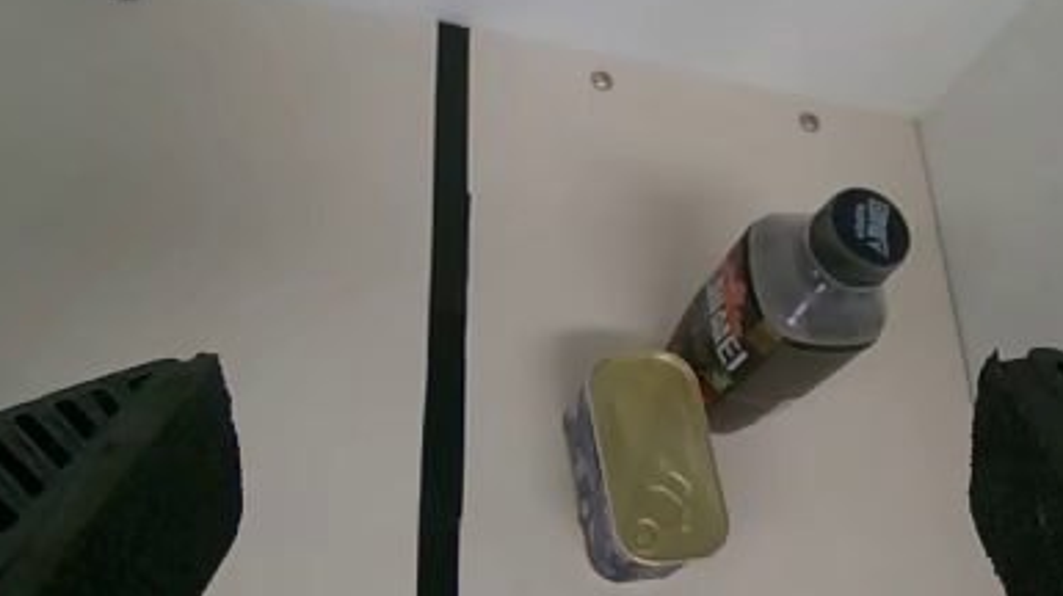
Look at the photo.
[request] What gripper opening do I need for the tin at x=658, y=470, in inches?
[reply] 2.5
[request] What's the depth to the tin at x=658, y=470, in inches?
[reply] 19.4
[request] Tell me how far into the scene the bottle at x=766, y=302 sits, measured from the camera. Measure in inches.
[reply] 18.4
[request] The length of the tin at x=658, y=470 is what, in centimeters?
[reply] 10.3
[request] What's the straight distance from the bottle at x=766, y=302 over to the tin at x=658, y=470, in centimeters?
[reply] 9.3
